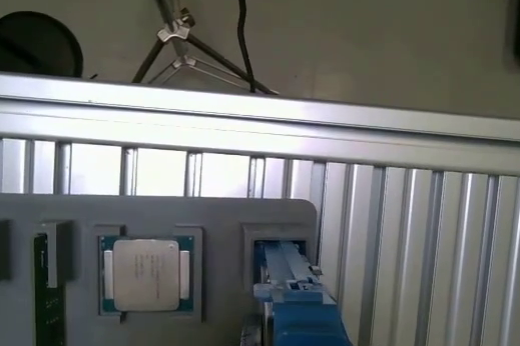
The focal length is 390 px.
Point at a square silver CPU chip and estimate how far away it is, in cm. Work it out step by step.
Location: (146, 265)
Edges: (146, 239), (146, 310)
Span in the image = 310 - 239 = 71 px
True span ≈ 3.9 cm
Depth = focal length · true span / span in the image = 390 · 3.9 / 71 = 21.4 cm
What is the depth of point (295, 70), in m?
1.065
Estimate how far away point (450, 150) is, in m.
0.259
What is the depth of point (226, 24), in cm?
103.5
